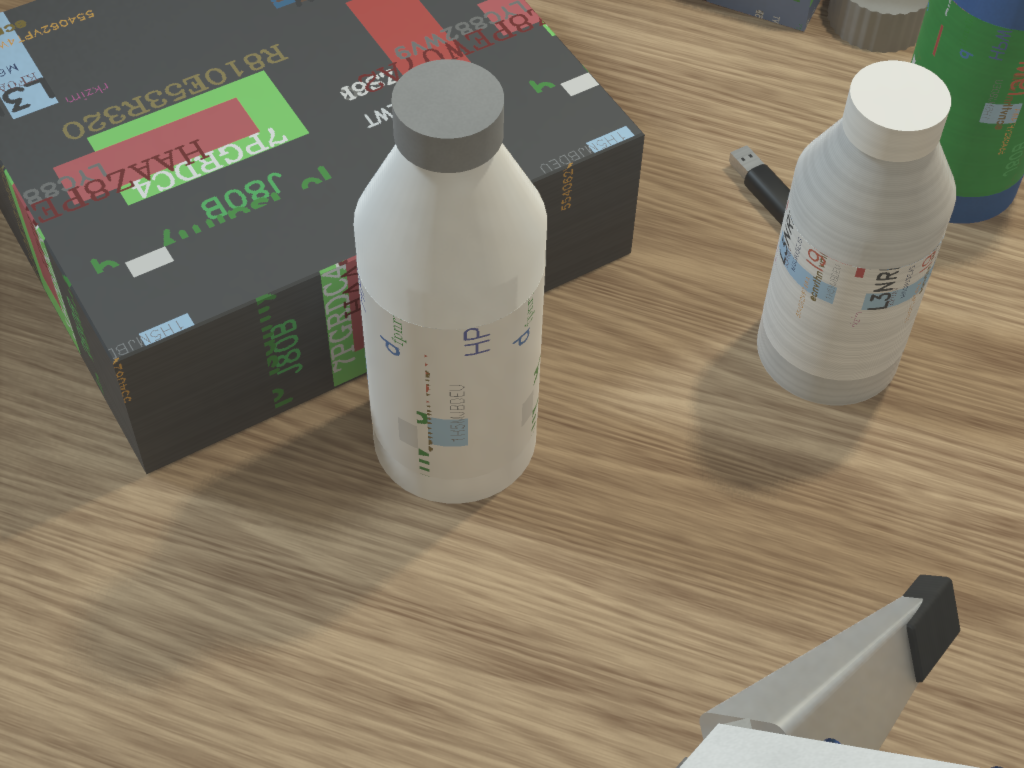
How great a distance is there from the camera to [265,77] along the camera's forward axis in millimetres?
569

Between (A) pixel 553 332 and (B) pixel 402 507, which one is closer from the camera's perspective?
(B) pixel 402 507

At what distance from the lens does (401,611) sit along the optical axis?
518mm

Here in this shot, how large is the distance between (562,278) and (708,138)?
9.8 cm

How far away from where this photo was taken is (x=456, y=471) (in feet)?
1.725

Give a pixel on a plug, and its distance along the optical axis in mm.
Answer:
[761, 181], 618 mm

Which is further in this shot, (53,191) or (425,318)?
(53,191)

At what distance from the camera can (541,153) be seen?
0.550 meters

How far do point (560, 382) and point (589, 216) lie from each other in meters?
0.060

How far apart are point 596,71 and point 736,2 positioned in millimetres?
71

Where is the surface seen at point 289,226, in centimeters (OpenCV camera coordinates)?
(-7.3, -5.1, 52.8)

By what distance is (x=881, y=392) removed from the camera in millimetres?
572

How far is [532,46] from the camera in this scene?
581 mm

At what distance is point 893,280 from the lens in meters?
0.514

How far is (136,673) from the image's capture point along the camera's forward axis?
0.503m

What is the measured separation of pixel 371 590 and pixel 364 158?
145 mm

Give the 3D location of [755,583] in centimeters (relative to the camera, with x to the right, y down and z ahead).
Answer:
(7.9, 6.5, 52.6)

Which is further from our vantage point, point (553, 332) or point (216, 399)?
point (553, 332)
